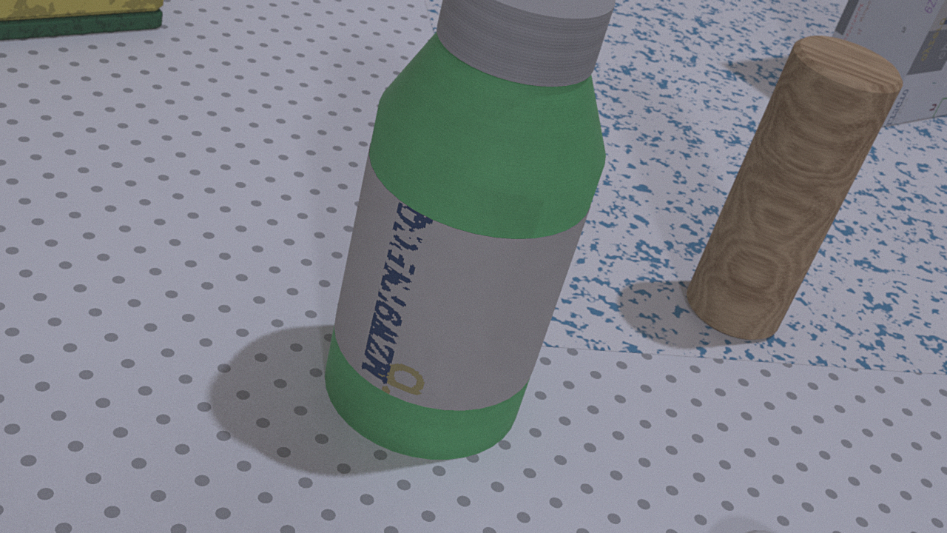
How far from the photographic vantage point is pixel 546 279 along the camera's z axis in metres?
0.21

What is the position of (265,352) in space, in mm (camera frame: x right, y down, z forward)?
(-47, 19, 249)

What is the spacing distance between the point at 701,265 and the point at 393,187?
0.12m

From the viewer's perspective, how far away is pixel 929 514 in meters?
0.26

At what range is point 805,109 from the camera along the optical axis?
25.7 centimetres

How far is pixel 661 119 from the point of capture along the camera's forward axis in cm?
39.1

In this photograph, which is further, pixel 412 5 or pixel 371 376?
pixel 412 5

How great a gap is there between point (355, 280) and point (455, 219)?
0.03 metres

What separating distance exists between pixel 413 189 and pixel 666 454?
9.6cm

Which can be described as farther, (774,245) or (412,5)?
(412,5)

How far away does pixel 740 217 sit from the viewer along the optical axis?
10.97 inches

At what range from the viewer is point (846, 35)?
0.43 meters

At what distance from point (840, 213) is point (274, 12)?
0.679 ft

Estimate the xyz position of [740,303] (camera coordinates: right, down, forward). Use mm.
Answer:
(70, 10, 287)

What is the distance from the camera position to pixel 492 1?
183 mm

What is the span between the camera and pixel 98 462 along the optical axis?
0.701 feet
